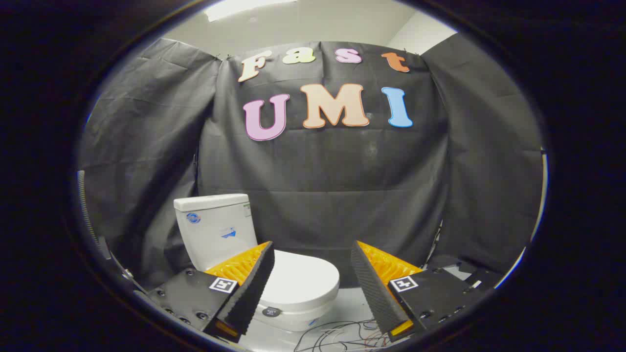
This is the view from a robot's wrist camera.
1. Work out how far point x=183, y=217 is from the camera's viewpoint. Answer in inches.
14.1 inches
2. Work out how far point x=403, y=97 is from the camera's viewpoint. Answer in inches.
28.1 inches
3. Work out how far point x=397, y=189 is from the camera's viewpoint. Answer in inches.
31.0 inches
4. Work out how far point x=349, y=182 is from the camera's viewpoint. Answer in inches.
31.5 inches
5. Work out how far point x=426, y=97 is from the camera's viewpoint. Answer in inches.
27.5 inches
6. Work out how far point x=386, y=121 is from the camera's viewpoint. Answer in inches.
29.1 inches
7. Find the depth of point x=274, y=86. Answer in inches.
29.8 inches
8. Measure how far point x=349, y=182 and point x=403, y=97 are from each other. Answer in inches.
26.9 inches
